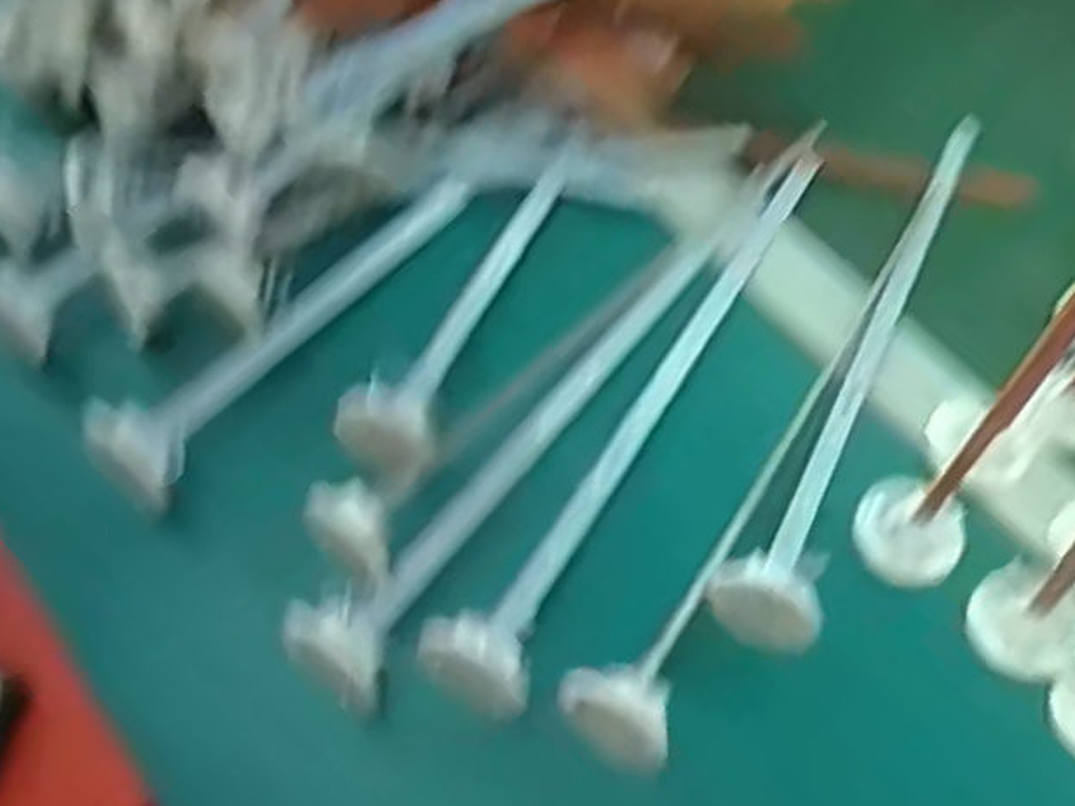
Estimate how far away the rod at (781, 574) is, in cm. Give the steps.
Edges: (963, 118), (791, 653)
Physical size: about 22.9 cm
Apparent size = sqrt((963 - 791)^2 + (653 - 118)^2) = 562 px
Focal length: about 1040 px
Distance = focal length * physical size / apparent size = 1040 * 22.9 / 562 = 42.4 cm
